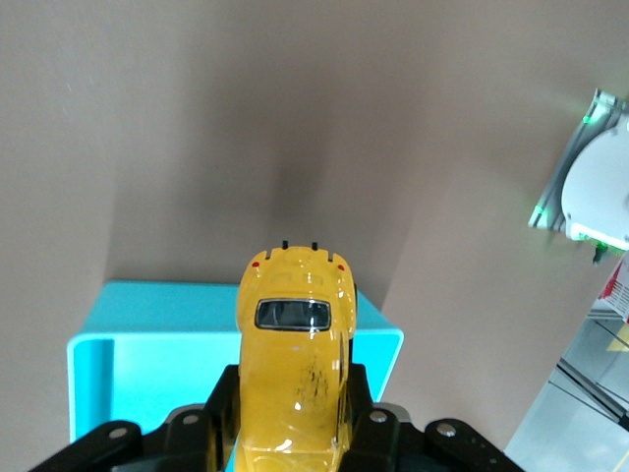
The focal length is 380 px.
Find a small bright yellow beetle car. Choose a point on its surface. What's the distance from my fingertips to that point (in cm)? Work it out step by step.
Where the fingertips would meet: pixel (293, 384), depth ≈ 16.4 cm
Small bright yellow beetle car: pixel (296, 310), depth ≈ 13.3 cm
Ahead = object depth − fingertip depth = 13.3 − 16.4 = -3.1 cm
Right of the fingertips ≈ 0.3 cm
Down from the fingertips ≈ -3.8 cm
Straight-line distance = √(ahead² + right² + down²) = √((-3.1)² + 0.3² + (-3.8)²) = 4.9 cm
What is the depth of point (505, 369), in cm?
70.1
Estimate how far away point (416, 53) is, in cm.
39.4
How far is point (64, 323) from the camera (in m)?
0.392
